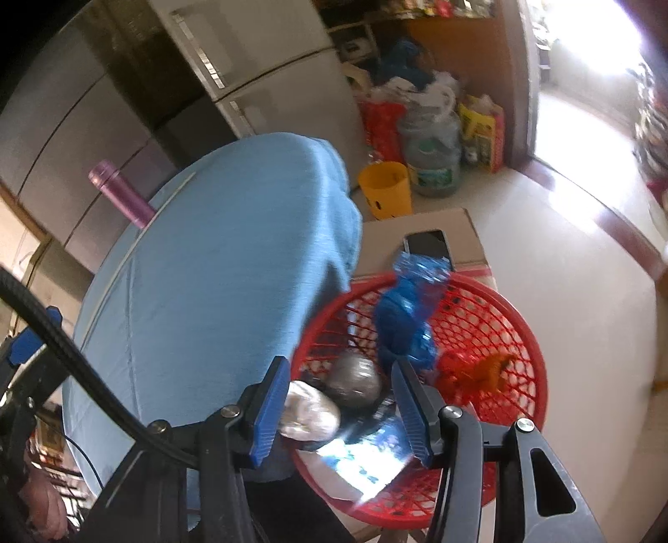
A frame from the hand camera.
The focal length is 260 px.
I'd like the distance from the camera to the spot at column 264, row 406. Approx. 8.5 centimeters.
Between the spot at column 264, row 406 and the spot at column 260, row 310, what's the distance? Approx. 15.2 centimeters.
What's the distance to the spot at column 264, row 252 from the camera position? Approx. 26.8 centimeters.
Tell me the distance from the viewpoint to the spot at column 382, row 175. Approx. 94.4 centimeters.
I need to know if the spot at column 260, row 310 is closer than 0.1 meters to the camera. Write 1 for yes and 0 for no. 0
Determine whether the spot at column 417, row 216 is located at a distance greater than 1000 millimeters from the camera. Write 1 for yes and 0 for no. 0
